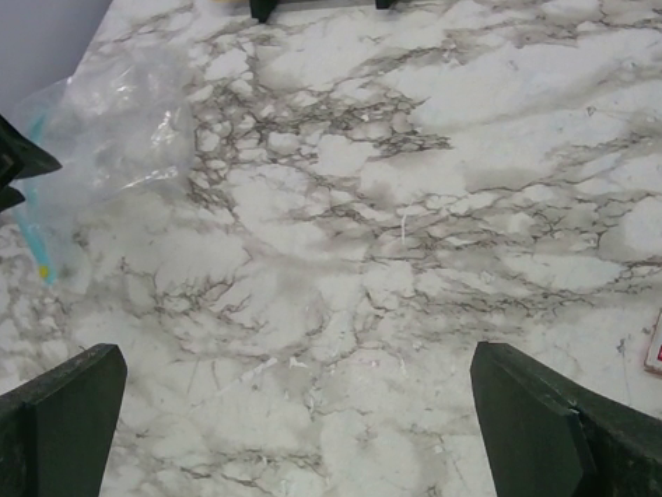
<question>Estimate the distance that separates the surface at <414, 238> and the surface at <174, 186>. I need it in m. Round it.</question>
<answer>That's roughly 0.27 m.</answer>
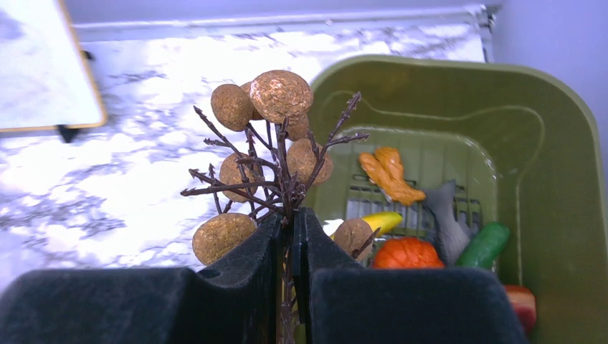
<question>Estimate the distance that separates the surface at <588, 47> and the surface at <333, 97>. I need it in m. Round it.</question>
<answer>That's roughly 0.30 m.</answer>
